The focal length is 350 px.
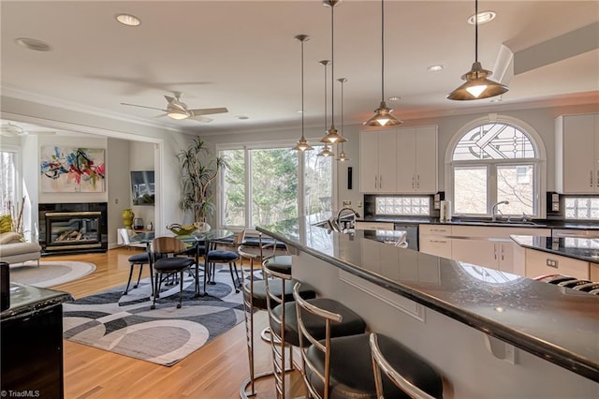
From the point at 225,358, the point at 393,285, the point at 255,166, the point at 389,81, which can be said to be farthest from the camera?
the point at 255,166

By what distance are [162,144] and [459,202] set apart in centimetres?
542

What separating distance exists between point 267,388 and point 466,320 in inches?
81.6

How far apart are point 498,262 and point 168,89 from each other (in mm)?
4835

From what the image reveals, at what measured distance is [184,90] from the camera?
444 cm

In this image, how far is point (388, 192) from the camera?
18.8 ft

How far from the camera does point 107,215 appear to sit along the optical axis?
8055 mm

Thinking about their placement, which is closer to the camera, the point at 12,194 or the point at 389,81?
the point at 389,81

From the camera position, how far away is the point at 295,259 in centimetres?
271

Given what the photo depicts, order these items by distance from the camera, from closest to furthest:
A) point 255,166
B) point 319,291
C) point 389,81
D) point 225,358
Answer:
point 319,291
point 225,358
point 389,81
point 255,166

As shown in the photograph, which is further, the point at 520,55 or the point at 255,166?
the point at 255,166

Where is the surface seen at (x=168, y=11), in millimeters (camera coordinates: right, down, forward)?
(-940, -1341, 2492)

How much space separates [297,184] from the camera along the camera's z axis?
6.86 meters

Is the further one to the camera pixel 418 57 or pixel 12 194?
pixel 12 194

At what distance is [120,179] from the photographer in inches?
332

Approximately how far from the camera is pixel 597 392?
75 cm

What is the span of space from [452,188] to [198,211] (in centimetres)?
488

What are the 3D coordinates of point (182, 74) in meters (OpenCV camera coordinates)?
(-1.28, -1.37, 3.83)

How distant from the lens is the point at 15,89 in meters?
4.35

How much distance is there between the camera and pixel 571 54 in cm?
270

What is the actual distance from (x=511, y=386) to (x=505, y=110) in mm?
5190

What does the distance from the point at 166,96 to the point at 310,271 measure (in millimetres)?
3376

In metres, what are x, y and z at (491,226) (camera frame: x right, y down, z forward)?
(2.60, 0.36, 4.71)
